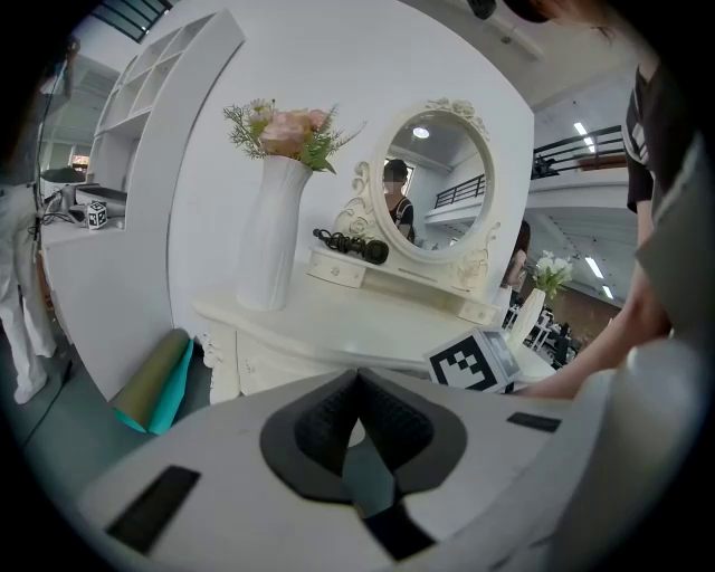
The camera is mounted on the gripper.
Please identify which of point column 217, row 267 and point column 423, row 422 is nearest the camera. point column 423, row 422
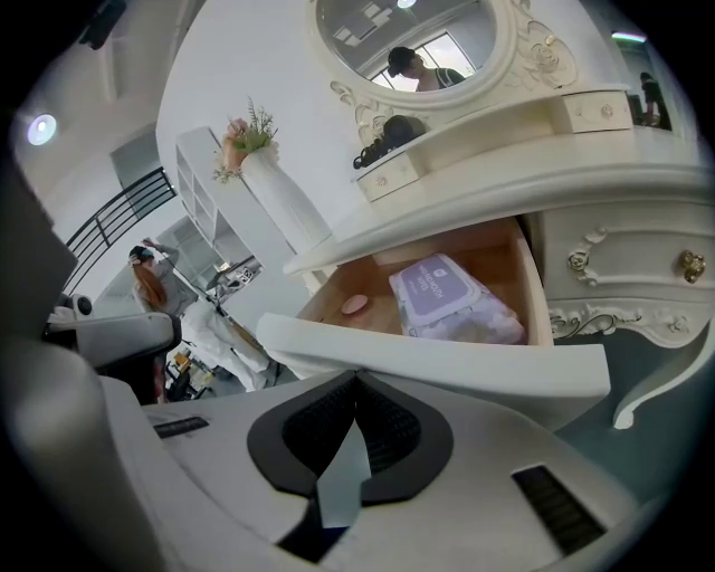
Please identify which of point column 315, row 184 and point column 368, row 381 is nearest the camera. point column 368, row 381
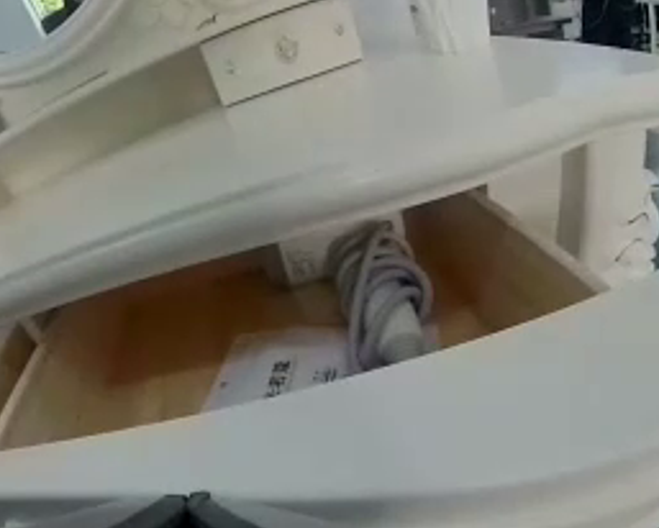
Please identify which of point column 496, row 167 and point column 1, row 216 is nearest the camera. point column 496, row 167
